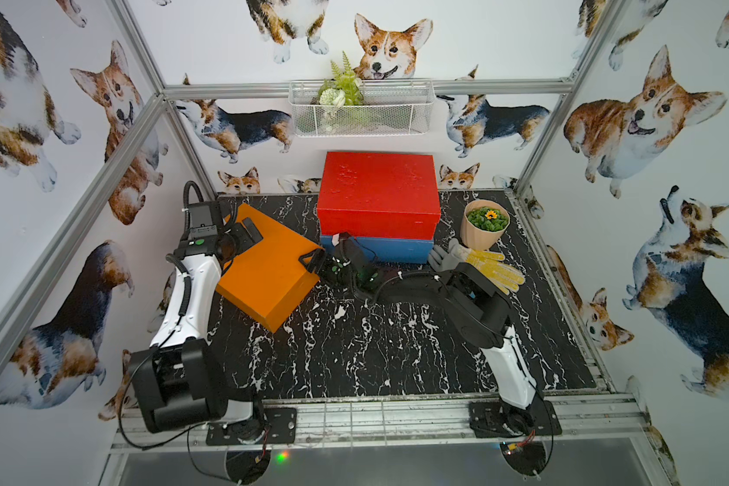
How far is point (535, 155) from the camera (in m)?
1.132
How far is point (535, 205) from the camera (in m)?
1.200
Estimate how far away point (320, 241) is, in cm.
97.0
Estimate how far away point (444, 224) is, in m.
1.145
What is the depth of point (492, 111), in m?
1.040
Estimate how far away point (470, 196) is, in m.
1.230
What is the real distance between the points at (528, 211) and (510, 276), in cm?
37.3
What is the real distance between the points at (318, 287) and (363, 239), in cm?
21.5
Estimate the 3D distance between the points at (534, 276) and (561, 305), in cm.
10.8
